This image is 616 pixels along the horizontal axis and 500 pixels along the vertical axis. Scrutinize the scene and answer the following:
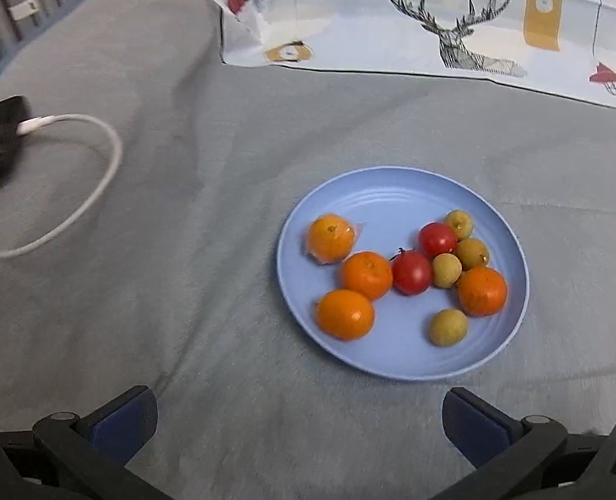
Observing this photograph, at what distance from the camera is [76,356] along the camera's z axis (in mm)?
230

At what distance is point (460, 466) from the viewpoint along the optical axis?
250 mm

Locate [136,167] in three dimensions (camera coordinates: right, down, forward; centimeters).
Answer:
(-12.8, -6.3, 30.8)

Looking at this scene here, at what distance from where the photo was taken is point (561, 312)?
1.039 feet

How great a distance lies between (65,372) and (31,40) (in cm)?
29.9

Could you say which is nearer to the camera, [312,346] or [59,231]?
[59,231]

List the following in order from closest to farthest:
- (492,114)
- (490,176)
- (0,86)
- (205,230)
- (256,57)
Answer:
(0,86) → (205,230) → (490,176) → (492,114) → (256,57)

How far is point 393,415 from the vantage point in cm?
27.5

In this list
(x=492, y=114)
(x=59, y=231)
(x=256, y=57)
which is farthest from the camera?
(x=256, y=57)

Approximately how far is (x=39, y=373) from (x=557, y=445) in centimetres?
23.8

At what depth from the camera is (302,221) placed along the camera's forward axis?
1.166 feet

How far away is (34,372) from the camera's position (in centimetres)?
19.8

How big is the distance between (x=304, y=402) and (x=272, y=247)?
0.129 m

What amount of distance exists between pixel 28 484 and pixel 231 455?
22.7 centimetres

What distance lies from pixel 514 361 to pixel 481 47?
47.4 centimetres

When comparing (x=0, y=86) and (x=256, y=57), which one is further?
(x=256, y=57)

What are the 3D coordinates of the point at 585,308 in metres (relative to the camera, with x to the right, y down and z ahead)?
(0.235, 0.045, 0.317)

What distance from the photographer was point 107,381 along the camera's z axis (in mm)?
244

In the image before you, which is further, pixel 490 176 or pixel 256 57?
pixel 256 57

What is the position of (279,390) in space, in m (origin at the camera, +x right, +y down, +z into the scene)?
(-0.019, 0.095, 0.289)

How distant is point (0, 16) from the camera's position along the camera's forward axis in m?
0.567

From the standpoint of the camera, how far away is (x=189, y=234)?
36.9cm

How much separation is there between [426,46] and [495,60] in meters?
0.100
